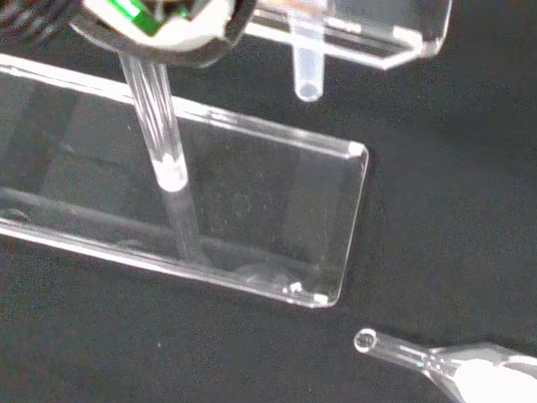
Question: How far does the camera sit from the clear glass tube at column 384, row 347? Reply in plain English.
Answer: Maybe 311 millimeters.

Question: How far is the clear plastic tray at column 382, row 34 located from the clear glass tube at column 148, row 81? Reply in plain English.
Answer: The distance is about 124 millimeters.

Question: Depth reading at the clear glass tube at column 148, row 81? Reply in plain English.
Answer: Somewhere near 242 millimeters.

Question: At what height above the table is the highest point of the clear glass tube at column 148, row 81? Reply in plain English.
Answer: It reaches 105 millimeters.

